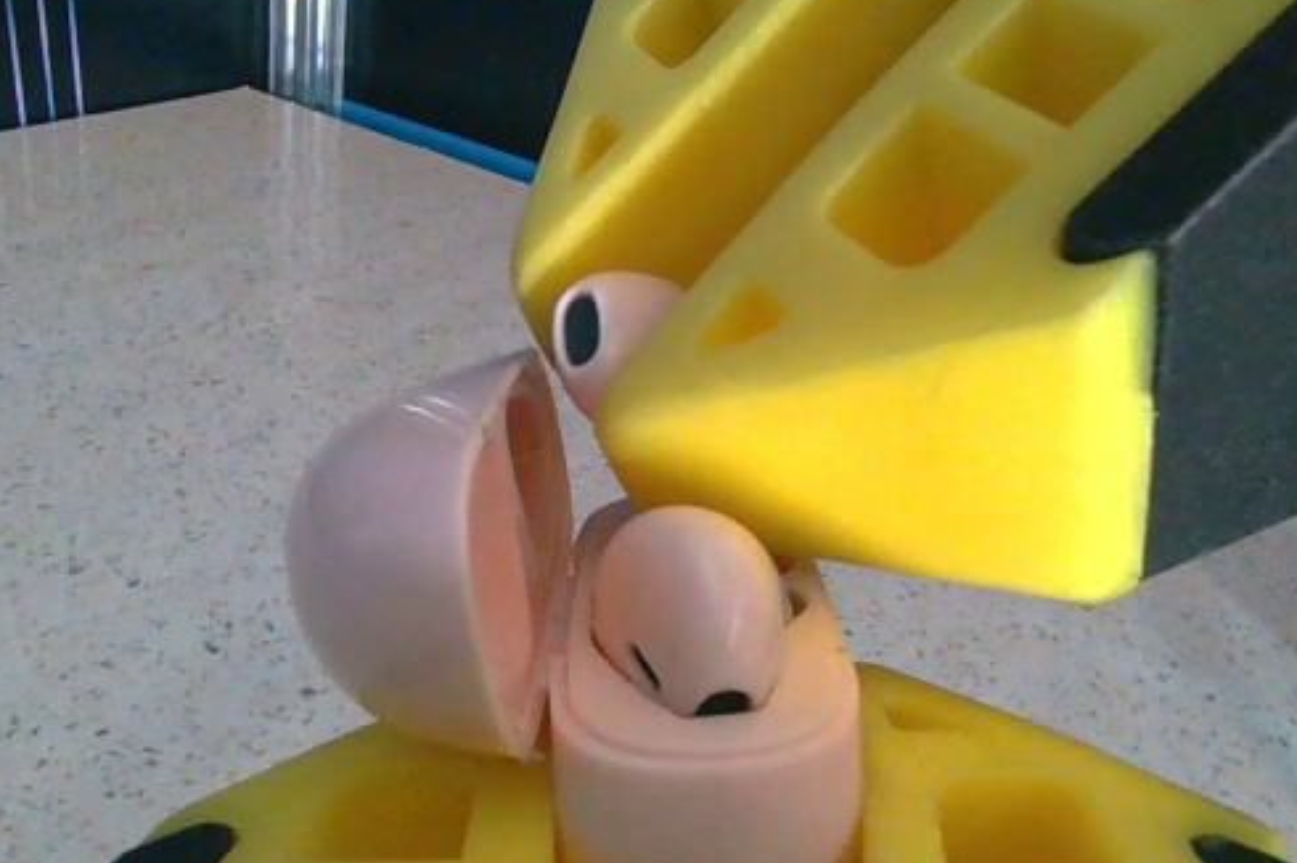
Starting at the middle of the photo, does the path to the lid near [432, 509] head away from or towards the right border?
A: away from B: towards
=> A: away from
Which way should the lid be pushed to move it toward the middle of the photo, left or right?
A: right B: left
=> A: right
